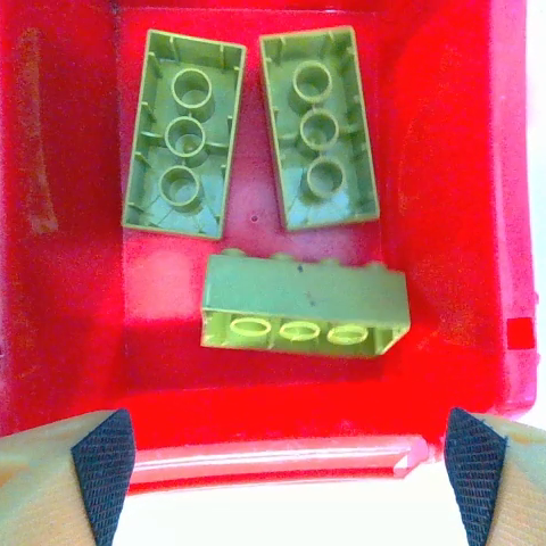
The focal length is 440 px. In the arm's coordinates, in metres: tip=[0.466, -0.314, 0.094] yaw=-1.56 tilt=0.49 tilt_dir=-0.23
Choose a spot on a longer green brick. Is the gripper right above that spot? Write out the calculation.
Longer green brick: at (275, 304)
Spot straight below the gripper: (266, 366)
Gap right in the image ≈ 0.000 m
Gap up in the image ≈ 0.025 m
Image right, in the arm's axes = (cos(yaw), sin(yaw)) = (cos(-1.56), sin(-1.56)) = (0.011, -1.000)
Image up, in the arm's axes = (-sin(yaw), cos(yaw)) = (1.000, 0.011)
Move = gap right × image right + gap up × image up = 0.000 × (0.011, -1.000) + 0.025 × (1.000, 0.011) = (0.025, 0.000) m
Goal = tip + move = (0.466, -0.314) + (0.025, 0.000) = (0.491, -0.314) m
Distance to move = √(0.025² + 0.000²) = 0.025 m
Lined up (within 0.02 m)? 0.025 ≥ 0.02, so no
